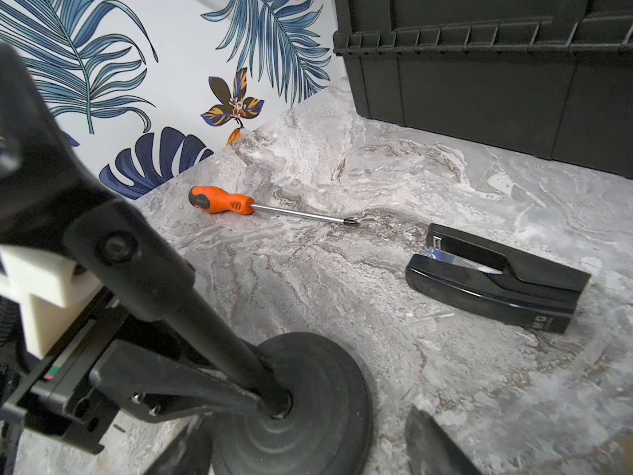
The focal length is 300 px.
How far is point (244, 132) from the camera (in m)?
0.677
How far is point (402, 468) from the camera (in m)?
0.167
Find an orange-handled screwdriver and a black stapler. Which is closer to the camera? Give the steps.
Orange-handled screwdriver: at (208, 198), depth ≈ 40.4 cm
Black stapler: at (516, 289), depth ≈ 18.9 cm
Compare the depths: 18.9 < 40.4
Answer: black stapler
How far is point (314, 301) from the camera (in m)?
0.267
